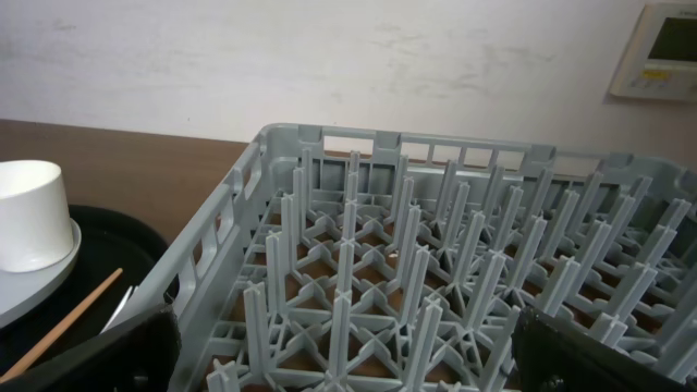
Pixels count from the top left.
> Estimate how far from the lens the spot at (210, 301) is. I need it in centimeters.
26.1 cm.
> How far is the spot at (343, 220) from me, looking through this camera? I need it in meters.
I'd say 0.393 m.
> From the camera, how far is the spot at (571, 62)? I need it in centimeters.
Approximately 53.0 cm.
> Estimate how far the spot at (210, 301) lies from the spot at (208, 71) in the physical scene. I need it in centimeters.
Estimated: 45.3 cm.
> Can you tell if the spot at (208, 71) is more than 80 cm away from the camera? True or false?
False.
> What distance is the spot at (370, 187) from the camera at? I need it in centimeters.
I'd estimate 45.0 cm.
